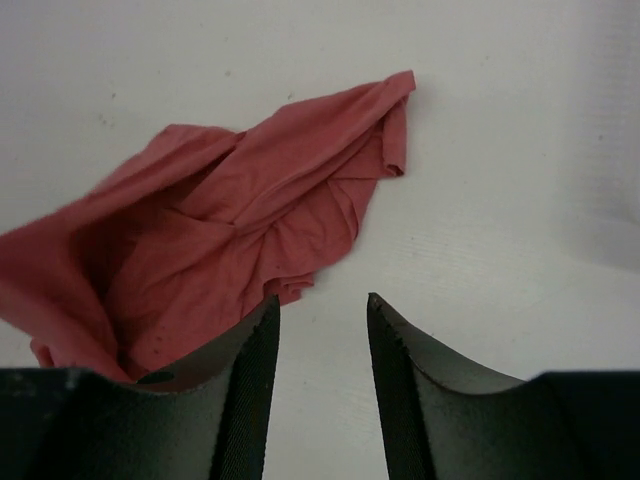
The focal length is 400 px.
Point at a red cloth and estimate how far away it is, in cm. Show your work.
Position in the image: (221, 219)
Edges: (13, 323), (405, 125)
Apparent size = √((405 − 13)² + (323 − 125)²) = 439 px
Physical size ≈ 41.7 cm
Depth = focal length × physical size / apparent size = 400 × 41.7 / 439 = 38.0 cm
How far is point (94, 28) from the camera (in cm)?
53.4
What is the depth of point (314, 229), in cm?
42.8
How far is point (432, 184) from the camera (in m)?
0.417
